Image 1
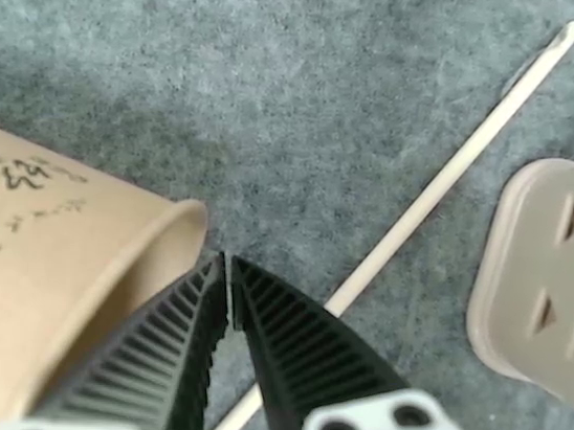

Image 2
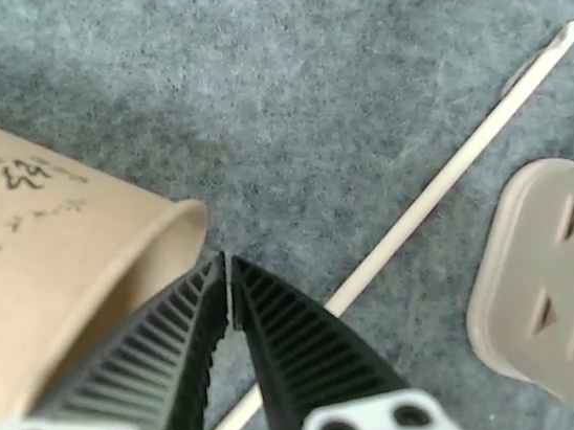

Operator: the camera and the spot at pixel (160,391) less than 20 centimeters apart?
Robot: yes
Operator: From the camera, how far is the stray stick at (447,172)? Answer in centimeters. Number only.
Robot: 15.7
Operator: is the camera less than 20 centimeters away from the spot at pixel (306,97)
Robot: yes
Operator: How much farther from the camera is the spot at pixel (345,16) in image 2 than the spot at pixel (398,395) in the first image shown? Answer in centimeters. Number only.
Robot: 7.7
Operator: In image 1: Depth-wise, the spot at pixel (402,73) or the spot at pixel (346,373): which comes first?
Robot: spot at pixel (346,373)
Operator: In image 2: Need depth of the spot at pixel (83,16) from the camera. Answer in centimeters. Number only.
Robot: 14.3
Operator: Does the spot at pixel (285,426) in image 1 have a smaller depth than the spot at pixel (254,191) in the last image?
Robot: yes
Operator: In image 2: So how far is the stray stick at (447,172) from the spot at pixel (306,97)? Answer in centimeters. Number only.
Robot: 5.3
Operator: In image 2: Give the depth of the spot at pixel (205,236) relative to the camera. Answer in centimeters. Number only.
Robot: 15.0
